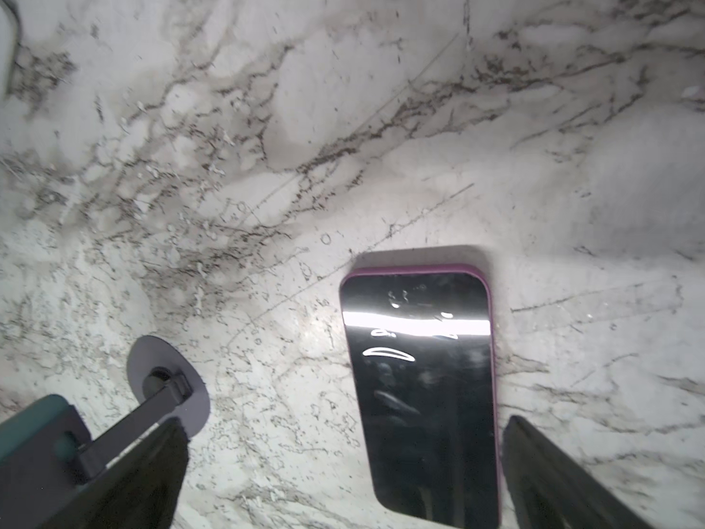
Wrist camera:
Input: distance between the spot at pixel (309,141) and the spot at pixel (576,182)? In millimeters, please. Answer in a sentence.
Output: A straight line from the spot at pixel (309,141) to the spot at pixel (576,182) would be 114 mm long.
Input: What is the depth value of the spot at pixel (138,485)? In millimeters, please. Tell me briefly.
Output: The spot at pixel (138,485) sits 73 mm from the camera.
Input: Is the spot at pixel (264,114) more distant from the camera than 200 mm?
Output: No.
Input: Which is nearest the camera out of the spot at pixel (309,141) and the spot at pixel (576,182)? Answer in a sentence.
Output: Of the spot at pixel (309,141) and the spot at pixel (576,182), the one in front from the camera's view is the spot at pixel (576,182).
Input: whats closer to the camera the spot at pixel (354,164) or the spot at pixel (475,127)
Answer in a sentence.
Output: From the camera's viewpoint, the closer of the spot at pixel (354,164) and the spot at pixel (475,127) is the spot at pixel (475,127).
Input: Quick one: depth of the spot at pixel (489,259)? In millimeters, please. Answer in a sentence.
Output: From the lens, the spot at pixel (489,259) is about 145 mm away.
